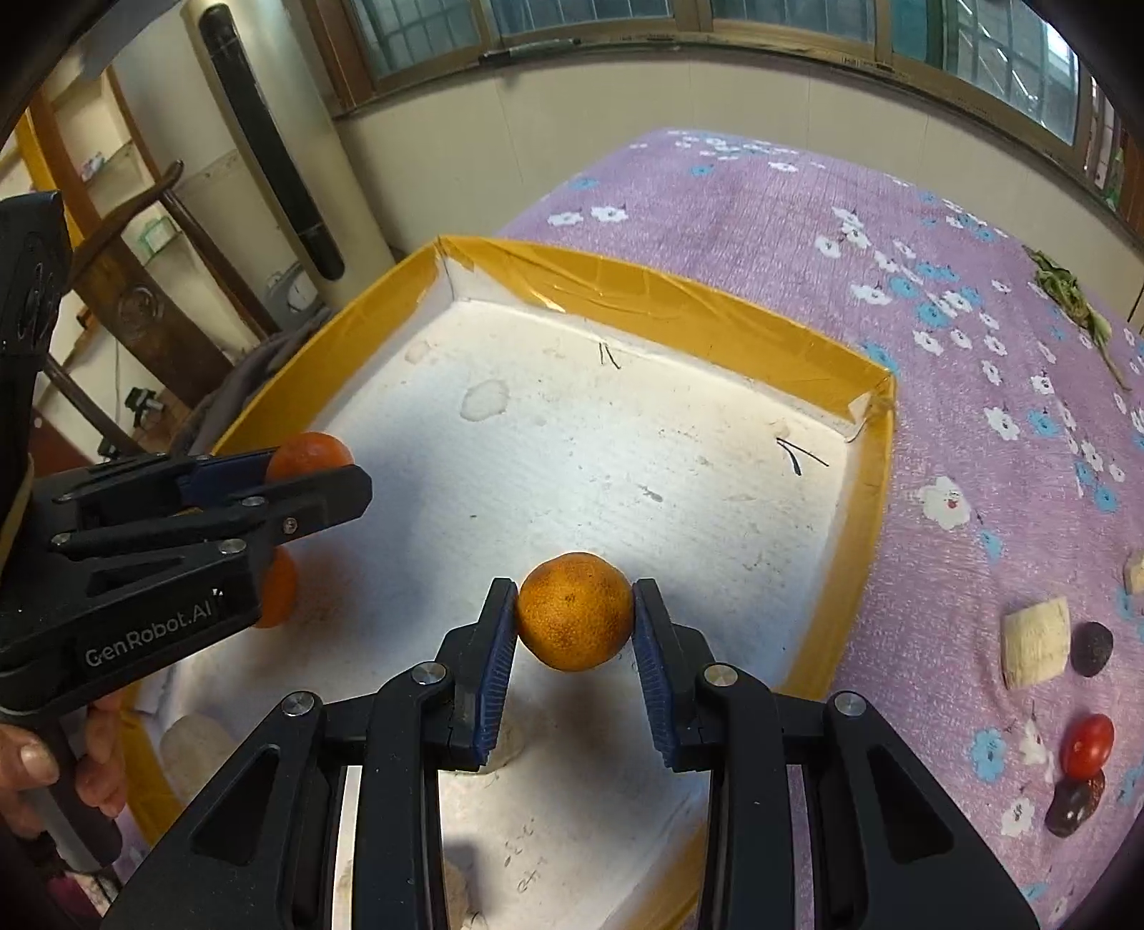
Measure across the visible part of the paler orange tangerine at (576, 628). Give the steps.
Actual size ≈ 3.1 cm
Edges: (568, 552), (582, 672)
Size in the image = √((582 − 568)² + (672 − 552)²) = 121 px
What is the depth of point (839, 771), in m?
0.048
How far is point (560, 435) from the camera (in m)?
0.175
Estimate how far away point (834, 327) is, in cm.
18.9
